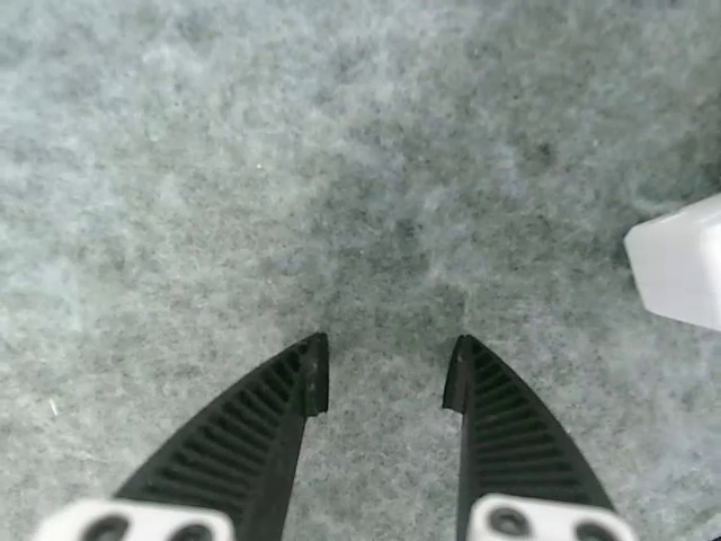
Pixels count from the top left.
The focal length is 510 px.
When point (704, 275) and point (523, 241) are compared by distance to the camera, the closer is point (704, 275).
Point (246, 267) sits 12.2 centimeters from the camera.
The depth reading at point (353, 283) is 12.3 centimeters.
